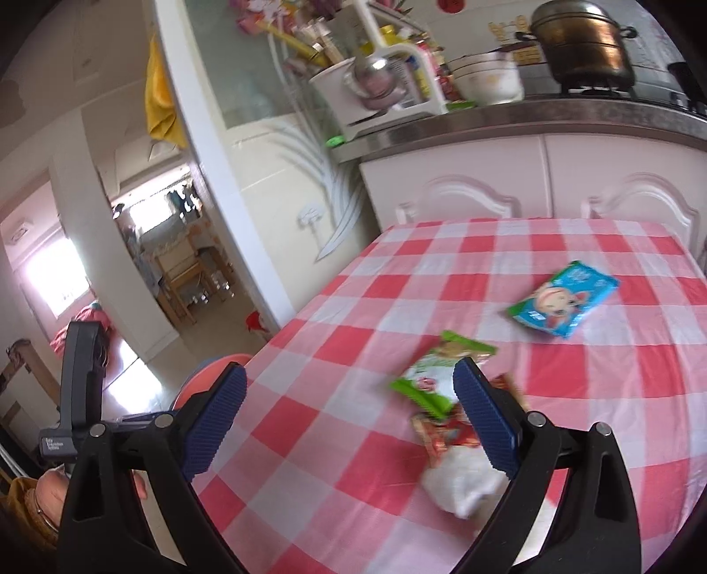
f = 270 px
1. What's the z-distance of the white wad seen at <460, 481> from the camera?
4.3 inches.
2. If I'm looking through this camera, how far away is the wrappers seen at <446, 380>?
7.2 inches.
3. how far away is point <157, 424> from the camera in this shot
2.4 inches.
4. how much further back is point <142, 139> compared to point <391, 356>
100.7 inches.
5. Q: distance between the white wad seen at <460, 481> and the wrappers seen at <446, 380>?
3.3 inches.
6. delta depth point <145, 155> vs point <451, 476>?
129.1 inches.
